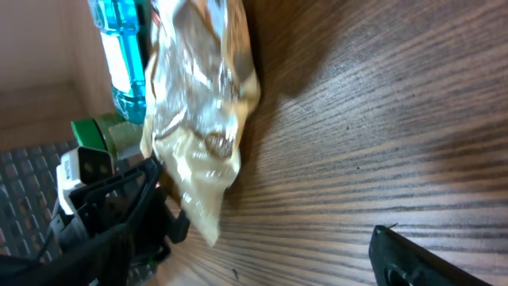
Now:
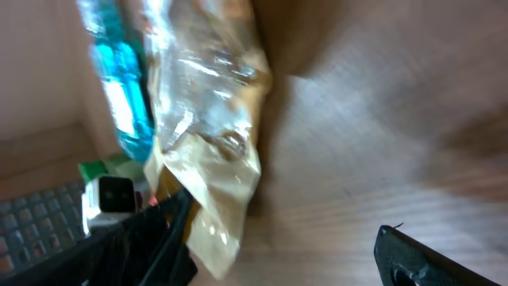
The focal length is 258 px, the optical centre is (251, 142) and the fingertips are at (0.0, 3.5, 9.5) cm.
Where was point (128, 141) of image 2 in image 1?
[124, 101]
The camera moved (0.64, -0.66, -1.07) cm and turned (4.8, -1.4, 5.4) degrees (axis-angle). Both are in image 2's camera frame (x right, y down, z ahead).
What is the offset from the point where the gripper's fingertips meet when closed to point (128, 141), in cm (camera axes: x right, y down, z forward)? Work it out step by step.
In image 1: (124, 101)
Lens distortion: small
With the camera's turn undone = (124, 101) rotated by (-4.8, 1.4, -5.4) degrees = (130, 135)
Shift in y = 135 - 141 = -6 px, too small to triangulate
Estimated depth ≈ 29.3 cm
Right of the camera = (x - centre x) * depth / focal length = (128 - 251) * 29.3 / 258 = -14.0 cm
Down from the camera = (y - centre y) * depth / focal length = (141 - 142) * 29.3 / 258 = -0.1 cm
Offset = (right, down, depth) - fingertips = (-14.0, -0.1, 29.3) - (0.0, 3.5, 9.5) = (-14.0, -3.6, 19.8) cm
Is that point where the fingertips would close? no
